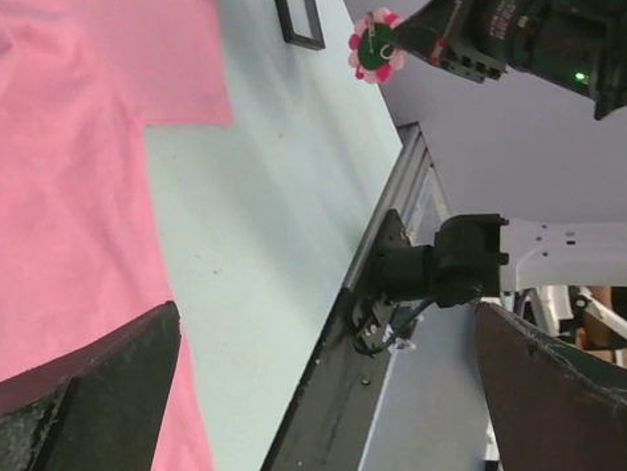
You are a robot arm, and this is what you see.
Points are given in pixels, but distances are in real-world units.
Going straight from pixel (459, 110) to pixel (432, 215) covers 164 mm.
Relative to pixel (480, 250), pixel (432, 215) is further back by 293 mm.
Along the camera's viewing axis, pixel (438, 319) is 770 mm out.
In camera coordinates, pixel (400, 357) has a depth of 637 mm.
